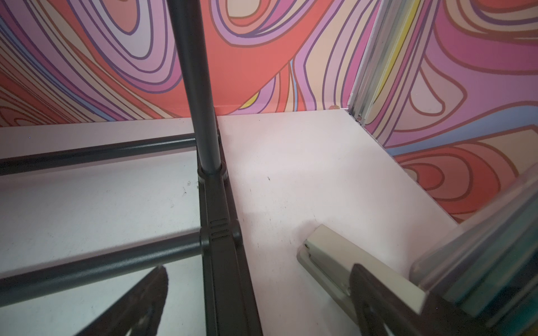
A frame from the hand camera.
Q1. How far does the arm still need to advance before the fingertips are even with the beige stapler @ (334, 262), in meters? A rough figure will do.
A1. 0.04

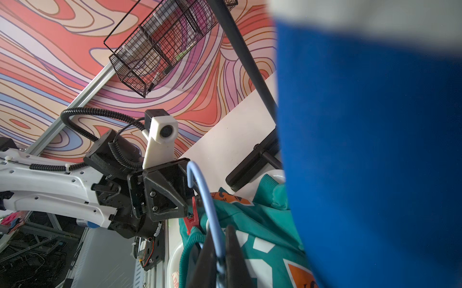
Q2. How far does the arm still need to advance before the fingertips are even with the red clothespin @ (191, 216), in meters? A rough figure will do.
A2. 0.08

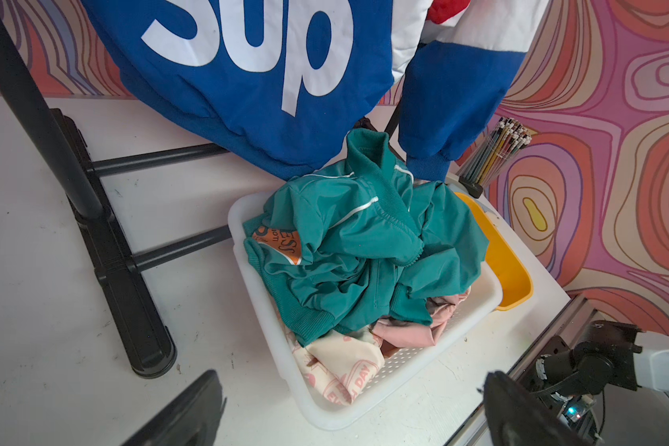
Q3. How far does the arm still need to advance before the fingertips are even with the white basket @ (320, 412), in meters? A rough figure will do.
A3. 0.08

